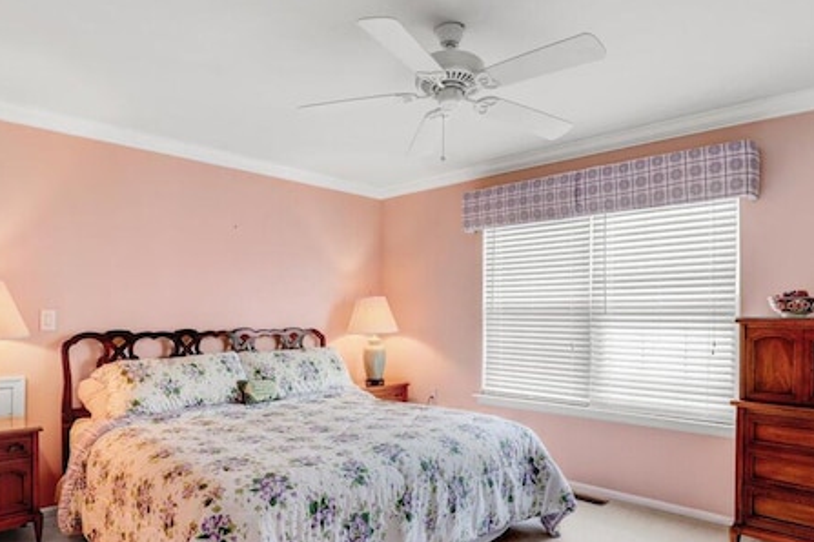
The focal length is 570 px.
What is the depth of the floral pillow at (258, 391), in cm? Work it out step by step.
Opposite edges: (240, 392), (278, 387)
True size ≈ 25.3 cm
Apparent size = √((278 − 240)² + (392 − 387)²) = 38 px
Distance = focal length × true size / apparent size = 570 × 25.3 / 38 = 379.5 cm
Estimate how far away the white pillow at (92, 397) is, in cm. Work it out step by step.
Opposite edges: (92, 378), (92, 417)
True size ≈ 23.3 cm
Apparent size = 417 − 378 = 39 px
Distance = focal length × true size / apparent size = 570 × 23.3 / 39 = 340.5 cm
